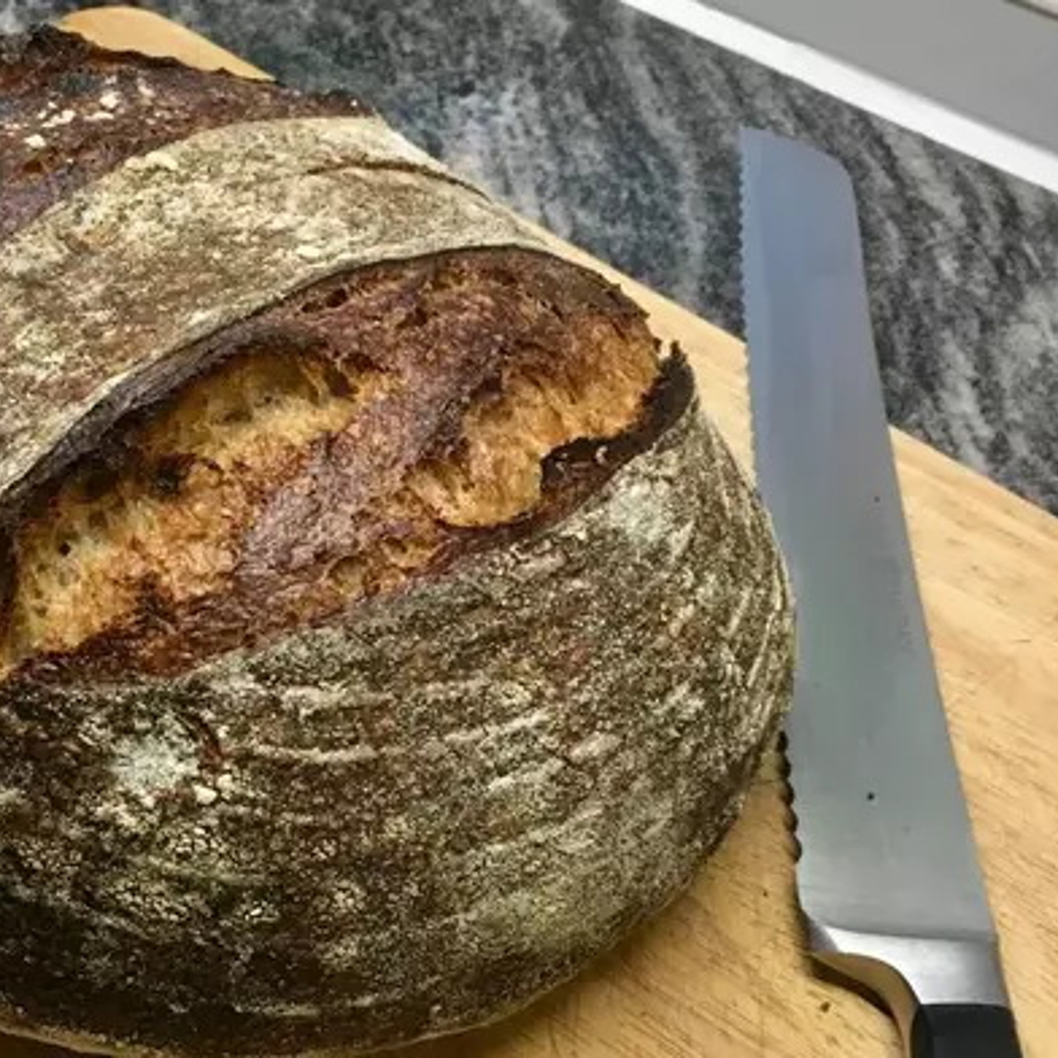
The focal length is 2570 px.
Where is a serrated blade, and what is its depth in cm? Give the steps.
Position in the image: (848, 584)
Endpoints: (775, 138), (913, 989)
Size in pixels = √((913 − 775)² + (989 − 138)²) = 862 px
Real size ≈ 17.5 cm
Depth = focal length × real size / size in pixels = 2570 × 17.5 / 862 = 52.2 cm
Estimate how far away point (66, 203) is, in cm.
45.7
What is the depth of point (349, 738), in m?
0.419
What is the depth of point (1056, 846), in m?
0.509
